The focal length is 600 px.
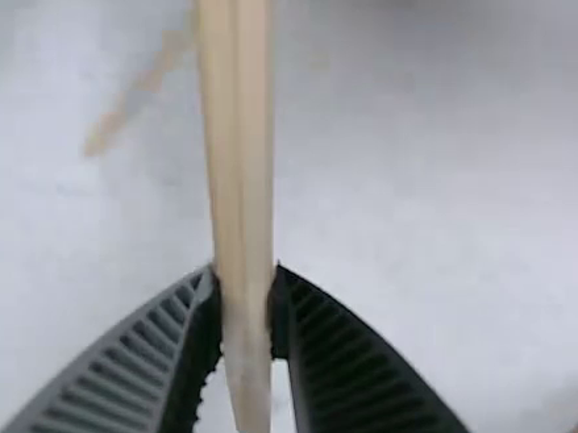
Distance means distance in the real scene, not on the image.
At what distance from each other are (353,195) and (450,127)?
4.6cm

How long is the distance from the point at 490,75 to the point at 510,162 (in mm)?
34

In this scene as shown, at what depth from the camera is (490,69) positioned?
220mm

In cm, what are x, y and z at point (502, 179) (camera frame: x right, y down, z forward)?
(8.1, -1.4, 23.2)

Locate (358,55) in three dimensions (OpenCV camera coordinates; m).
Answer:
(0.027, -0.061, 0.226)

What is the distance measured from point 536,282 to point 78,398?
0.197m

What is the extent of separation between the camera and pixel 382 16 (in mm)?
219

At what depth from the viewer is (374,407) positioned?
96 millimetres

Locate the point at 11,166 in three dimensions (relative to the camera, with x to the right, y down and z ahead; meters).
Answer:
(-0.129, -0.023, 0.271)

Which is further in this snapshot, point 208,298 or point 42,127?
point 42,127

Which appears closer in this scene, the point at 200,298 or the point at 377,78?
the point at 200,298

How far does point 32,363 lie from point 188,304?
0.736 ft

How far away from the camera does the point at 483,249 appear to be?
0.796 feet

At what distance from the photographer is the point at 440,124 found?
0.229m

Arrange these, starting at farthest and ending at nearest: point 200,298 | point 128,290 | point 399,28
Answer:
point 128,290, point 399,28, point 200,298

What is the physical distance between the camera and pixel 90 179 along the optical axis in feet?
0.870

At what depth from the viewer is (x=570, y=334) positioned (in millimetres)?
247

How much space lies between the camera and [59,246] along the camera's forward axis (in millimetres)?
280

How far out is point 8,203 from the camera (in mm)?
278

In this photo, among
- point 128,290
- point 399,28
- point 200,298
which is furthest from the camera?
point 128,290

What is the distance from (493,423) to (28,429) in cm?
22.4

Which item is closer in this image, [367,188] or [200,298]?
[200,298]

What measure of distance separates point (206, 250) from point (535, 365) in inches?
5.64
